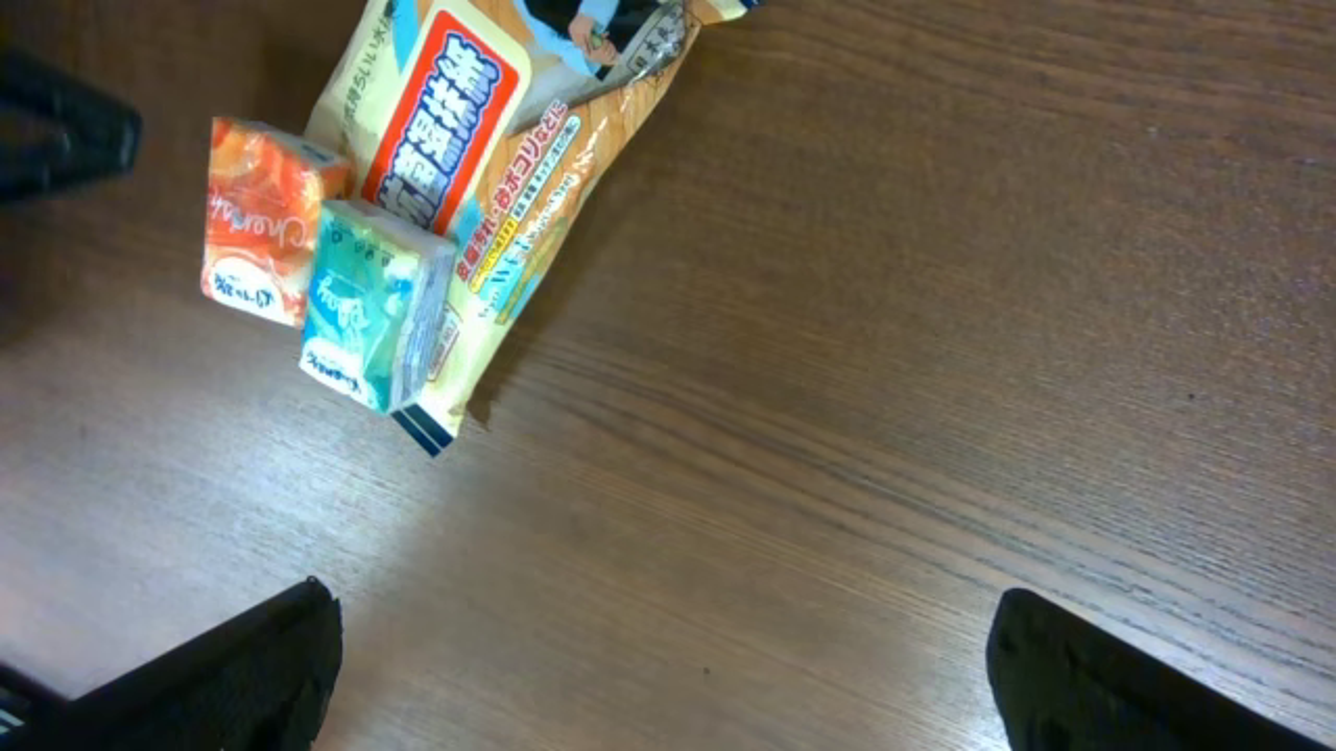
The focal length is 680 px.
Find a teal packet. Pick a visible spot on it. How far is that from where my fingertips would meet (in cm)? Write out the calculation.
Where the fingertips would meet: pixel (660, 622), depth ≈ 9.5 cm
Teal packet: pixel (383, 274), depth ≈ 25.0 cm
Forward = object depth − fingertip depth = 25.0 − 9.5 = 15.5 cm
Right of the fingertips ≈ -10.3 cm
Down from the fingertips ≈ -7.2 cm
Distance = √(forward² + right² + down²) = √(15.5² + (-10.3)² + (-7.2)²) = 20.0 cm
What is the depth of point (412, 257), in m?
0.248
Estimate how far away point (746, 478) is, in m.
0.282
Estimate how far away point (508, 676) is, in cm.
33.9
